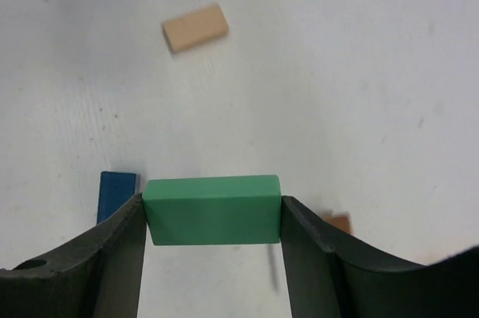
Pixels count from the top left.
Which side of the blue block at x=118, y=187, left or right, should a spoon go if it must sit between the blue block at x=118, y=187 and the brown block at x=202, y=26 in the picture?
right

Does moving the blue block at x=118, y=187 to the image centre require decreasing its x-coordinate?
no

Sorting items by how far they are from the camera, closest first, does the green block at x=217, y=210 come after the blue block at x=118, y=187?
no

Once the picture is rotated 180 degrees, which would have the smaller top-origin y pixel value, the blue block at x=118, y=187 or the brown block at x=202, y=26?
the blue block

